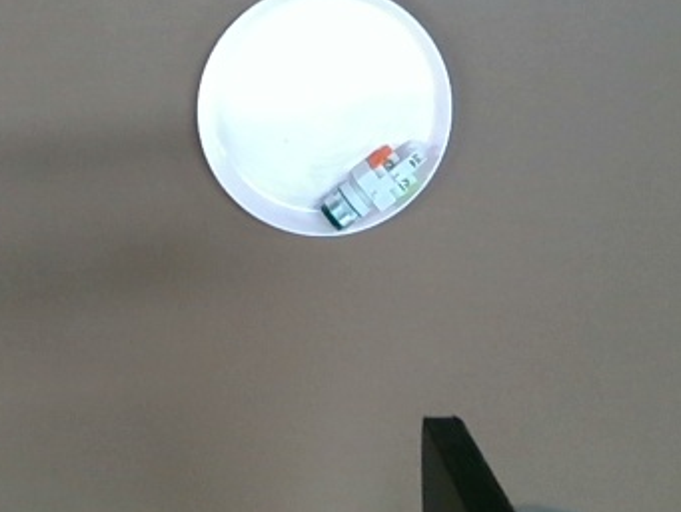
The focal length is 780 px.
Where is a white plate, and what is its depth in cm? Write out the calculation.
Position in the image: (324, 77)
Edge pixels: (198, 110), (454, 110)
Size in pixels = 454 - 198 = 256 px
True size ≈ 18.7 cm
Distance from the camera = focal length * true size / size in pixels = 780 * 18.7 / 256 = 57.0 cm
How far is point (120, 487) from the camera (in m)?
0.64
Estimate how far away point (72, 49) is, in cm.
57.8
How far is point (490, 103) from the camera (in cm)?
57.7
